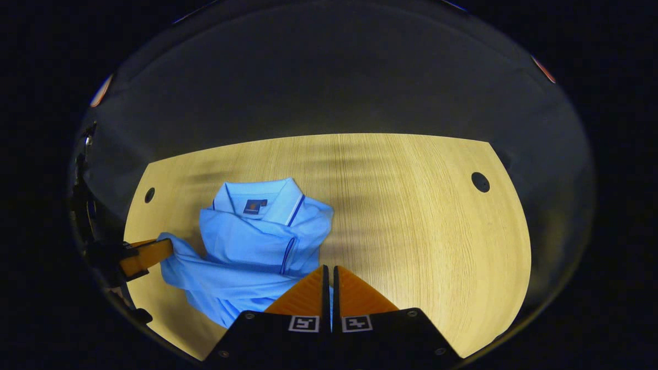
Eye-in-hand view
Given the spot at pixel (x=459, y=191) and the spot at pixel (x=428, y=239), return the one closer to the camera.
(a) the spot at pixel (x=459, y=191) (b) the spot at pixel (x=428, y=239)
(b)
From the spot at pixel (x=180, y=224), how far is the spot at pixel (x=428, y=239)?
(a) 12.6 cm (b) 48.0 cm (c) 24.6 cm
(b)
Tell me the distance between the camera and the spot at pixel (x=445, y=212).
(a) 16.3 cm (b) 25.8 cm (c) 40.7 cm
(b)
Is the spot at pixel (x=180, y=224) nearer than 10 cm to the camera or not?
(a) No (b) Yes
(a)
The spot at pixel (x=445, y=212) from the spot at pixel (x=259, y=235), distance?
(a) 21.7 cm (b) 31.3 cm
(b)
